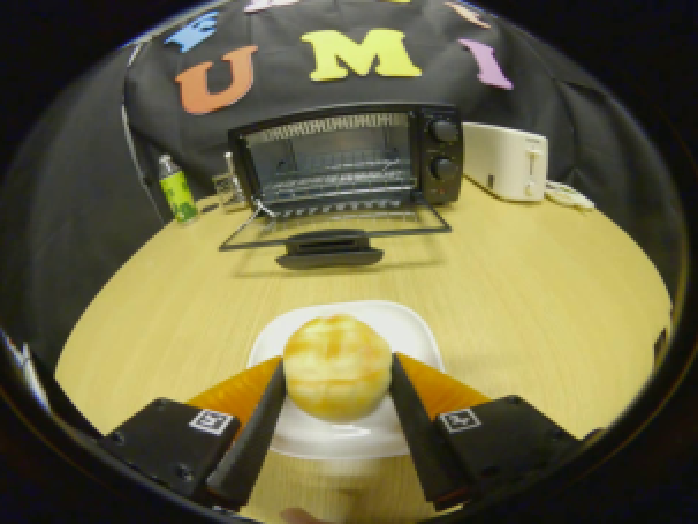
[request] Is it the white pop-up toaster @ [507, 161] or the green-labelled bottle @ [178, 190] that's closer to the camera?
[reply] It looks like the white pop-up toaster is nearer.
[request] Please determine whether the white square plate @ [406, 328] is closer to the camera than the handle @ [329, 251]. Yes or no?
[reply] Yes
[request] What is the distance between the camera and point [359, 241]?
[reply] It's 23.1 centimetres away.
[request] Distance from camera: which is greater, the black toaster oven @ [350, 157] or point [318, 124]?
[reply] The black toaster oven @ [350, 157], I'd say.
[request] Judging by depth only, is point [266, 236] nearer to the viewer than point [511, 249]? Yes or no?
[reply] No
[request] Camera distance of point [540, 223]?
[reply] Estimated at 29.7 centimetres.
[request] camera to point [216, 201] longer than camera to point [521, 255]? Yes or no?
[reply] Yes
